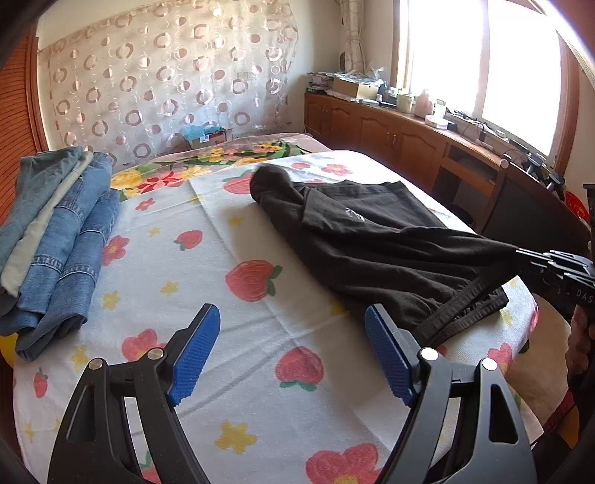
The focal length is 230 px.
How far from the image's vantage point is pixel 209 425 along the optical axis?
4.51 inches

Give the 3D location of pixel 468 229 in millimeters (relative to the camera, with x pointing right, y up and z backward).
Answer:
(262, 32, -269)

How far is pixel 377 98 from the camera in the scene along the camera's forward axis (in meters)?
1.400

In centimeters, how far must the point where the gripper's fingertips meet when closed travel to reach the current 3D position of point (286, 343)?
4.9

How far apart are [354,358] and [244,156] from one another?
1145mm

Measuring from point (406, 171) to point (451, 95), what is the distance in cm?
79.6

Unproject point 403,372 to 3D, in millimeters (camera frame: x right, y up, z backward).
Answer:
(39, -42, -66)

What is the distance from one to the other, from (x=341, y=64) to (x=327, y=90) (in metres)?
0.467

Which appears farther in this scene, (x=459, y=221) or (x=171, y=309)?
(x=459, y=221)

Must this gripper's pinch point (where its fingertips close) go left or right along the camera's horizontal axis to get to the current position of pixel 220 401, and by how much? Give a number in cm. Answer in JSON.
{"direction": "left", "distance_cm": 4.9}

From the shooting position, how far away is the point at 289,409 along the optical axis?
12.8 centimetres

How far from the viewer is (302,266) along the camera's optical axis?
0.729 ft

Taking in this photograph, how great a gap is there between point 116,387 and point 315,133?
210.7 cm

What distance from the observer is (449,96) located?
3.607 feet

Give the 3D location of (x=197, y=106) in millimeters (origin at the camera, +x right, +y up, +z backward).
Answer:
(-753, 1162, -1472)

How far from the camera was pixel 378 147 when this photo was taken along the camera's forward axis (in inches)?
53.89

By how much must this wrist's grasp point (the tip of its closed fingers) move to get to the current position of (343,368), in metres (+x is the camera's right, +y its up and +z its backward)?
(0.038, -0.050, -0.019)

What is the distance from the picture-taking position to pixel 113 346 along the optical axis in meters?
0.145

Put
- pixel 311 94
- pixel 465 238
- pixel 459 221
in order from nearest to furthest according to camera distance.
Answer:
1. pixel 465 238
2. pixel 459 221
3. pixel 311 94

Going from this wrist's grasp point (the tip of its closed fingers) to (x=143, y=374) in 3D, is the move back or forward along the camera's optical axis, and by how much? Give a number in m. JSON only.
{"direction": "back", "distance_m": 0.073}

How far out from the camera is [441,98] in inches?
45.87

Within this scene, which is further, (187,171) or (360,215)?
(187,171)

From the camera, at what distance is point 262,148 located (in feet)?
3.895

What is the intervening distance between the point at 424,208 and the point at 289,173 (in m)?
0.218

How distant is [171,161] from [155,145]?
2.326 ft

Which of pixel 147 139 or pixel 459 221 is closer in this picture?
pixel 459 221

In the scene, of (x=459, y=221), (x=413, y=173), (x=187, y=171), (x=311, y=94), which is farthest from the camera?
(x=311, y=94)
